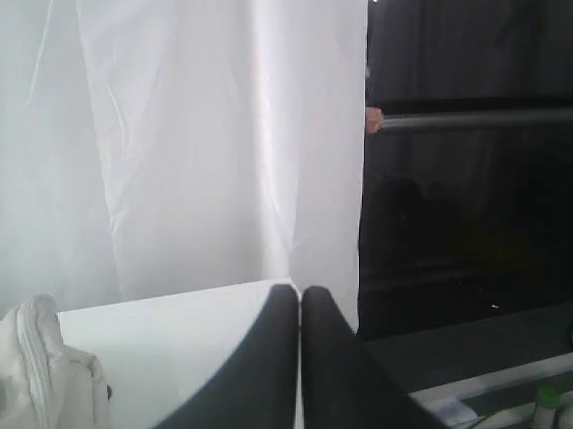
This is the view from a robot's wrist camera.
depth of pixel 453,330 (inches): 72
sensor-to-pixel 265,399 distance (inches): 3
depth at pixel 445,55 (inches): 67
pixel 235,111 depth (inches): 31
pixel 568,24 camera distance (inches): 71
